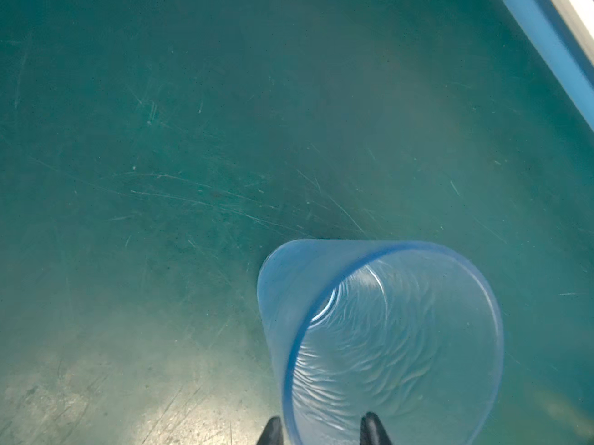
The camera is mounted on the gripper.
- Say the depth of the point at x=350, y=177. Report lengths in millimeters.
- 234 mm.
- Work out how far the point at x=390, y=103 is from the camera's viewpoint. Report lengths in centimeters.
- 24.0 cm.
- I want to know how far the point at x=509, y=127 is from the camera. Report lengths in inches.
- 10.5 in.
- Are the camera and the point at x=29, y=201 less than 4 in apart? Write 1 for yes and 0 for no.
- 0
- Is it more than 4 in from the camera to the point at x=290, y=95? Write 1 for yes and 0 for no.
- 1
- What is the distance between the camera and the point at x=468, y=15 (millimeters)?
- 253 mm.
